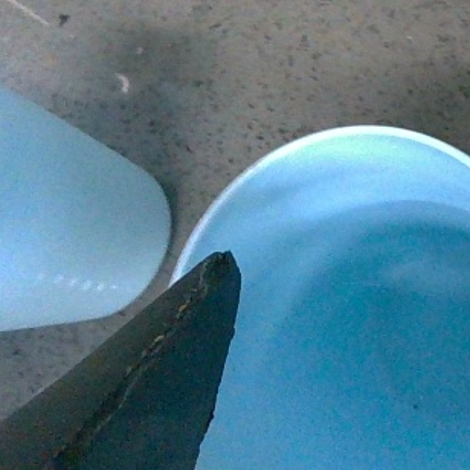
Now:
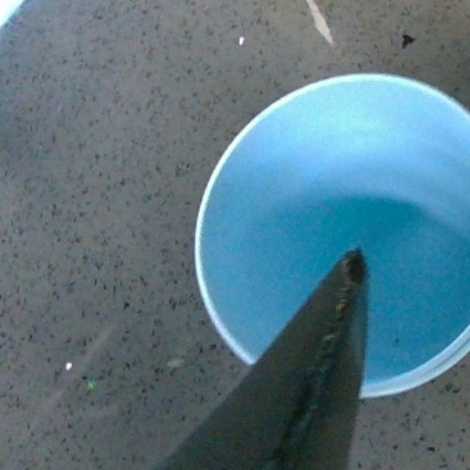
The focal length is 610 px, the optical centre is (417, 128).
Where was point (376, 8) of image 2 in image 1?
[34, 2]
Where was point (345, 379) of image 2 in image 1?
on the gripper
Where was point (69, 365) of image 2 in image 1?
out of view
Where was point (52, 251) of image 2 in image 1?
out of view
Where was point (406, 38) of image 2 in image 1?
[63, 18]
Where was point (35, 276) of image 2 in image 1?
out of view
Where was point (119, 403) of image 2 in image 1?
out of view
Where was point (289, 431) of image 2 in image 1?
on the gripper
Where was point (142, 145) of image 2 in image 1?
out of view
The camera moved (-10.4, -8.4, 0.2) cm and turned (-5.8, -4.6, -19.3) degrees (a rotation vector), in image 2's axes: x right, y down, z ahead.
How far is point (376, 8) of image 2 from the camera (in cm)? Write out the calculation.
Match in image 1: (34, 2)
Lens distortion: too large to triangulate
Depth by eye ≈ 28.2 cm
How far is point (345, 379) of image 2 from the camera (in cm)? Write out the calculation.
Match in image 1: it moves with the camera, so can't triangulate
Depth by eye ≈ 8.4 cm
